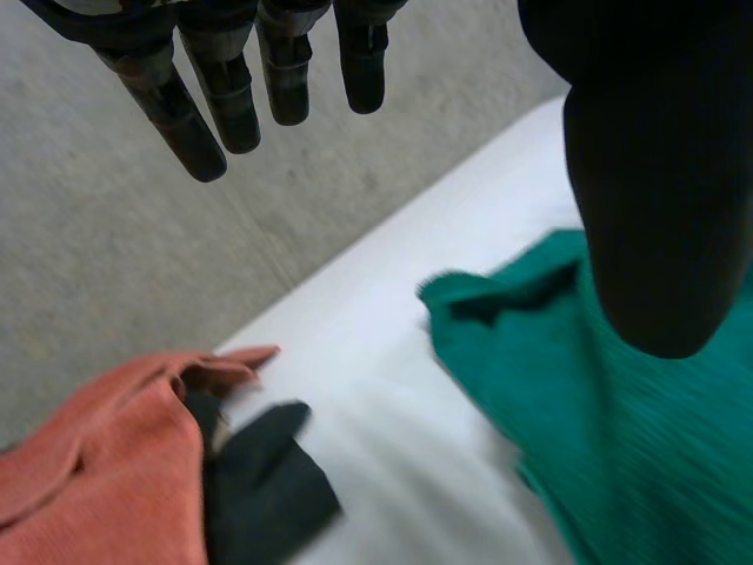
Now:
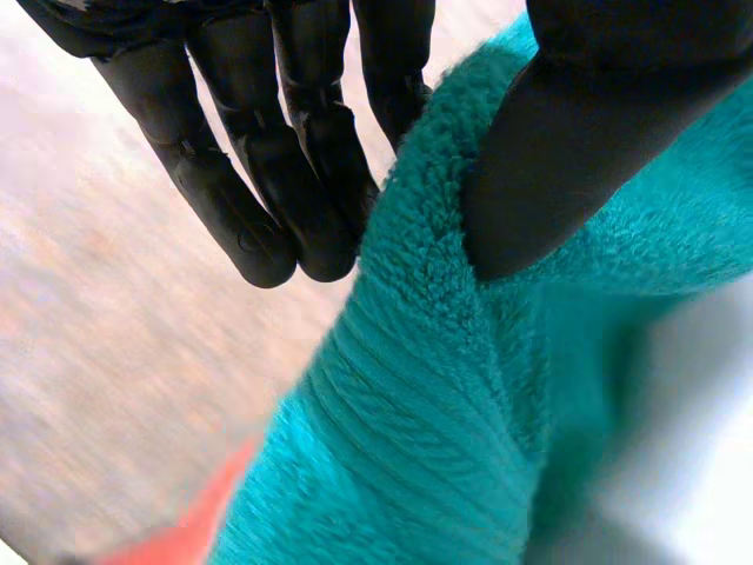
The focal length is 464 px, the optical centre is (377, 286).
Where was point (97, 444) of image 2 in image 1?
out of view
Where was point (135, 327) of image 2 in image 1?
out of view
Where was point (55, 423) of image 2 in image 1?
out of view
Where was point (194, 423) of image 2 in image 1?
[30, 348]
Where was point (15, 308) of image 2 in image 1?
out of view
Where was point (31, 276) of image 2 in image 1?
out of view
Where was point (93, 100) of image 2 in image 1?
out of view
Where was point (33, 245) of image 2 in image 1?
out of view
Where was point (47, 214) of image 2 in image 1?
out of view
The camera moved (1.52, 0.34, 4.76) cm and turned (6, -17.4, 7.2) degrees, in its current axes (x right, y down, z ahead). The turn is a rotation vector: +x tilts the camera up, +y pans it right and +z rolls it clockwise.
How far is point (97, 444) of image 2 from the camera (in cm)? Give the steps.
Match in image 1: out of view, so can't triangulate
Depth by eye ≈ 59.0 cm
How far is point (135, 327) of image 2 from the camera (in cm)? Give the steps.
Match in image 1: out of view, so can't triangulate
Depth by eye ≈ 60.2 cm
